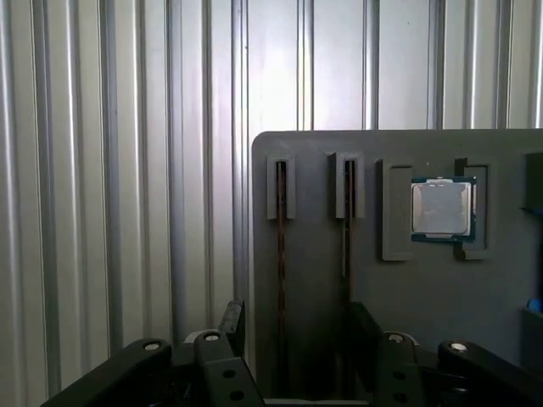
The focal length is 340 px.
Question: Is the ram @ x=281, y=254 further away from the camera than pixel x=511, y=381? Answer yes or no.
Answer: yes

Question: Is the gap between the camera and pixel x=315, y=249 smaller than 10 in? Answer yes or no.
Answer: yes

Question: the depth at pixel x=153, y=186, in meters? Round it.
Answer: 0.20 m from the camera.

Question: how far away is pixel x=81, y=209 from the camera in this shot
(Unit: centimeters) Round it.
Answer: It's roughly 20 cm from the lens.

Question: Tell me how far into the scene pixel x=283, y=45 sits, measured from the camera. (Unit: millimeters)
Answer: 197 mm.

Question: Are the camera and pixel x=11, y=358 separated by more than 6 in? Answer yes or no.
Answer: yes

